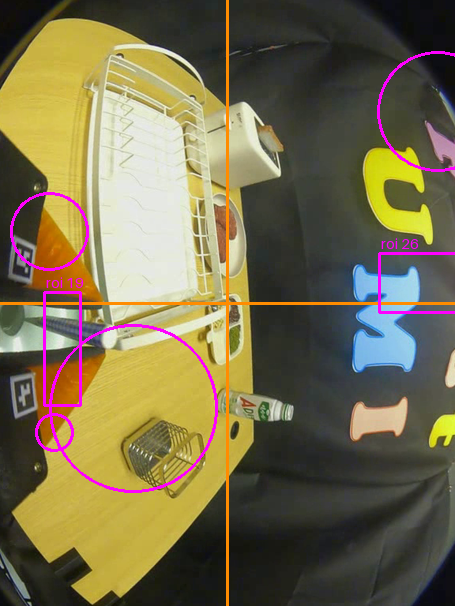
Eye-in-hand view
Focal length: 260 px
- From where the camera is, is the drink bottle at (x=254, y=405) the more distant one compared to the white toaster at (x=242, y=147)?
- Yes
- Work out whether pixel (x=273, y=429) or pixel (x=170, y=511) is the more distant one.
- Pixel (x=273, y=429)
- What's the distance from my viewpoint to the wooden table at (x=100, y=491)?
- 9.6 inches
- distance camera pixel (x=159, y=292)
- 15.7 inches
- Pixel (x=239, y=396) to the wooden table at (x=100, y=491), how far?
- 15.2 inches
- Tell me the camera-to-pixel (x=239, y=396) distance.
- 21.6 inches
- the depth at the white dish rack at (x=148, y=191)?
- 14.9 inches
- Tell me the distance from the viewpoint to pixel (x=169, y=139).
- 16.5 inches
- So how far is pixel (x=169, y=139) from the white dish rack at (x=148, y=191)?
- 5.7 inches
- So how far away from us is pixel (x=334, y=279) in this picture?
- 28.8 inches
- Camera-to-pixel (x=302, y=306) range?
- 31.1 inches
